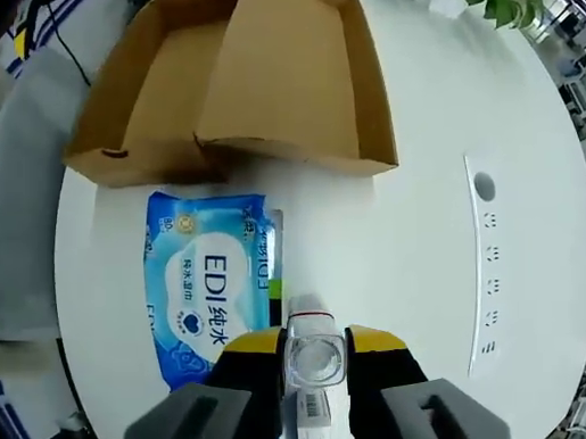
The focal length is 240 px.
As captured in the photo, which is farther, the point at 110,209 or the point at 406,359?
the point at 110,209

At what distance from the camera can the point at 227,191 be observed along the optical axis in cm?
22.7

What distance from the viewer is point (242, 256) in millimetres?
179

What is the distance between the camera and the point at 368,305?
0.686ft

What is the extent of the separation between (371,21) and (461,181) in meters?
0.303

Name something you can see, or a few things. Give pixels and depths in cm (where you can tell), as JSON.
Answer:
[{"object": "small white bottle", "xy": [315, 355], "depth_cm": 9.4}, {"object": "box", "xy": [233, 67], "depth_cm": 16.2}, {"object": "wipes pack", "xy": [214, 284], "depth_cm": 17.5}, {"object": "tabletop", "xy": [429, 240], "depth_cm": 22.0}, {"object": "round cable port", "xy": [481, 187]}]

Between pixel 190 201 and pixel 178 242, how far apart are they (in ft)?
0.116

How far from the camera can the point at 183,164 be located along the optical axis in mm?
178

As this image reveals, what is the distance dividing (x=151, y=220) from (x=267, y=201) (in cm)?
10.8

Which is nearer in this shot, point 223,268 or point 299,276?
point 223,268

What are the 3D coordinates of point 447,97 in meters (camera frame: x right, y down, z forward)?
(0.215, -0.177, 0.255)

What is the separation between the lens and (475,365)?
0.192 m

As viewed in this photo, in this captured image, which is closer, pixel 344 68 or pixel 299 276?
pixel 299 276

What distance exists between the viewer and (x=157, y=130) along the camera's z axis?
23.9cm

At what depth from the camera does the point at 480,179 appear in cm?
23.4

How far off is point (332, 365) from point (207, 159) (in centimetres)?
16.1

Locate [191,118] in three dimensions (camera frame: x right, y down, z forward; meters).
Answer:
(-0.118, -0.115, 0.240)

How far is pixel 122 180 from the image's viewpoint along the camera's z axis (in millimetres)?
200
